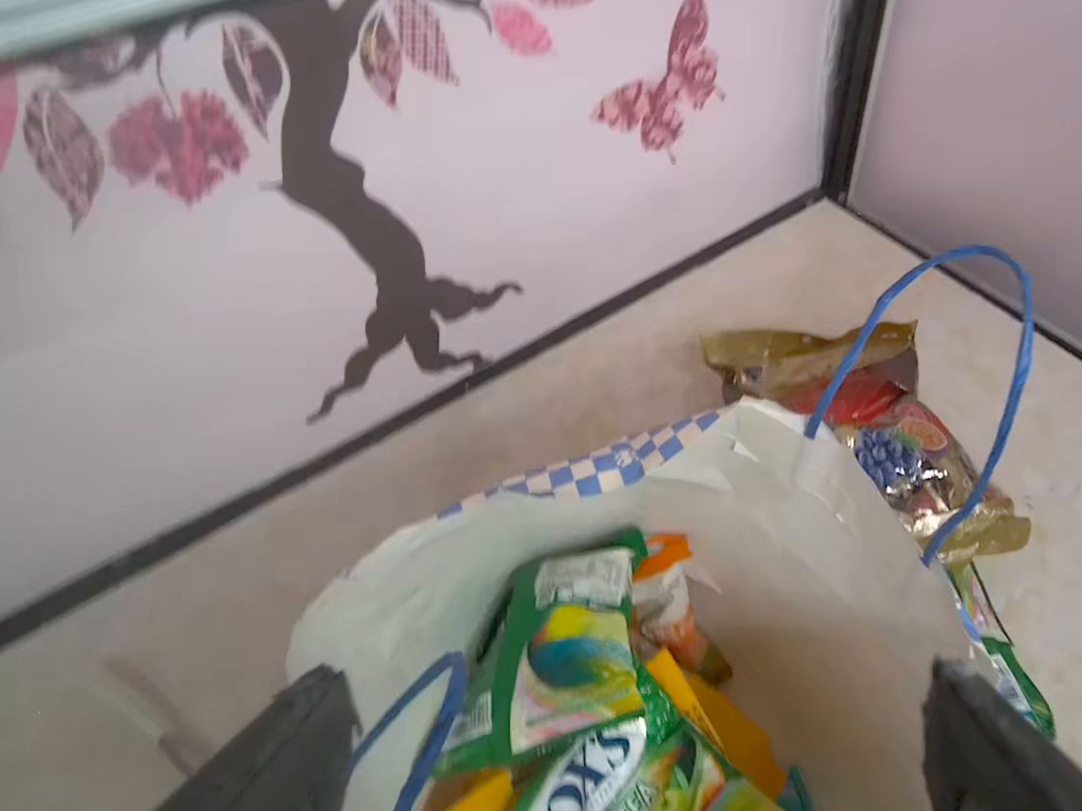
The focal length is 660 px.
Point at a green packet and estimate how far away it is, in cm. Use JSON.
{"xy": [557, 670], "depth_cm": 35.4}
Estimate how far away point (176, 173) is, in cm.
48.5
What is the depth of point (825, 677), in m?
0.410
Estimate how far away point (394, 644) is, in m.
0.342
